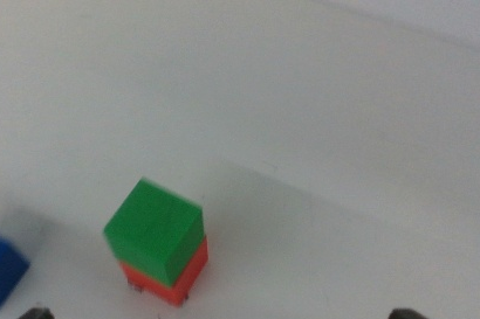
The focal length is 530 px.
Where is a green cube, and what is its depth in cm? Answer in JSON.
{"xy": [155, 233], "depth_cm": 35.3}
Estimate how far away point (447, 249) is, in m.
0.445
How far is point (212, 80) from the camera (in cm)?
53.6
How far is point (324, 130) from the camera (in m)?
0.504
